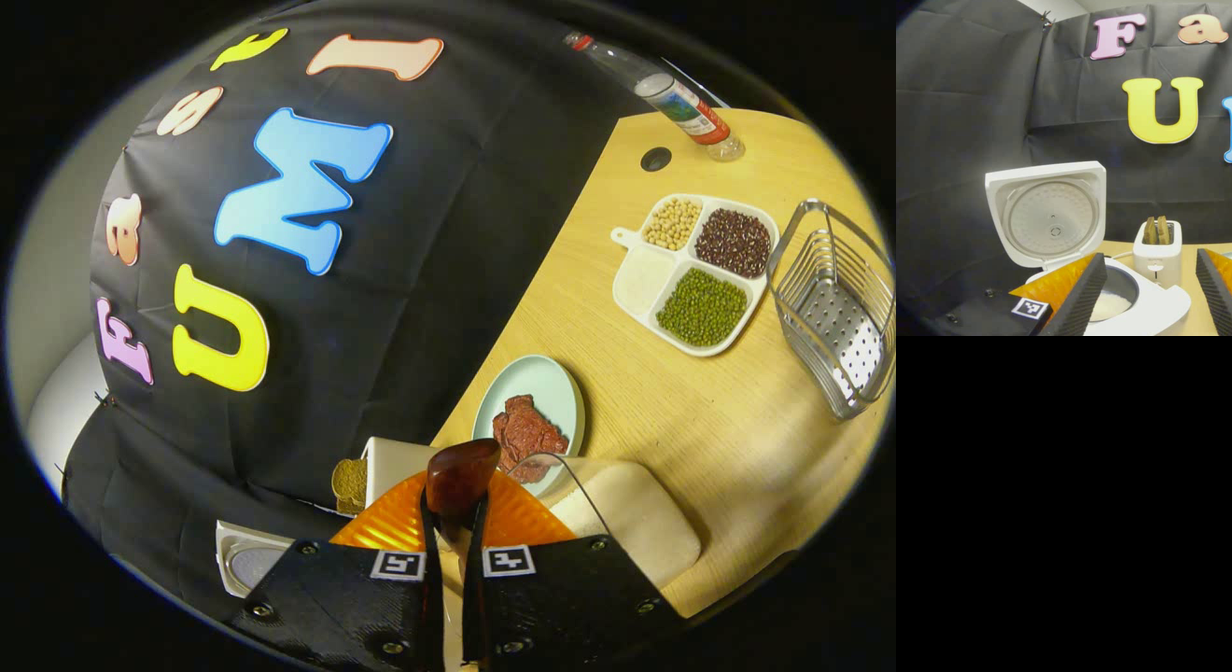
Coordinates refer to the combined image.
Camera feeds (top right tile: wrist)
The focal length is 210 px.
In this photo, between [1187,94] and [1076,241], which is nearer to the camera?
[1076,241]

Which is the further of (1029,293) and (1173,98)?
(1173,98)

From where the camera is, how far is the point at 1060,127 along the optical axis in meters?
0.983

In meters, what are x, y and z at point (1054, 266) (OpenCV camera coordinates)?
(-0.045, 0.265, 0.457)

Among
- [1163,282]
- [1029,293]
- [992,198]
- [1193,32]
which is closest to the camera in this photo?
[1029,293]

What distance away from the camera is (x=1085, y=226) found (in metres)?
0.475

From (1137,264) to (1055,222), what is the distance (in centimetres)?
26.7

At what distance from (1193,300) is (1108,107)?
895 mm

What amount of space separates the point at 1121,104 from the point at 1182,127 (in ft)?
0.936

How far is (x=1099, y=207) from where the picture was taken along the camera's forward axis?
0.470 meters

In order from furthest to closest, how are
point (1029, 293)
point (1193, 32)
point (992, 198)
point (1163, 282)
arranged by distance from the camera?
point (1193, 32) → point (1163, 282) → point (992, 198) → point (1029, 293)

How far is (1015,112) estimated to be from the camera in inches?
39.09

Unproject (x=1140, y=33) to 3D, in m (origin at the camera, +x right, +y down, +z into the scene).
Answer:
(0.291, -0.761, 0.766)

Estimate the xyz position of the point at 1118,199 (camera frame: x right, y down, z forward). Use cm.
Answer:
(23.6, 15.7, 88.2)

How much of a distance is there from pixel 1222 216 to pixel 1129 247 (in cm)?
43.8

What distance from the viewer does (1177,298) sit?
24.6 cm

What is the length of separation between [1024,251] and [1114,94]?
0.783 meters

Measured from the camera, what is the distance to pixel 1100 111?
88.6cm

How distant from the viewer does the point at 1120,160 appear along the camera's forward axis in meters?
0.856

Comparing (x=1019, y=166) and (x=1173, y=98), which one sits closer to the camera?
(x=1173, y=98)

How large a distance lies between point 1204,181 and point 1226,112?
13.74 inches

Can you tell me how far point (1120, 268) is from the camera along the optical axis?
0.410m

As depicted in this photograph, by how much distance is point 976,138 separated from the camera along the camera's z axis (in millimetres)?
851
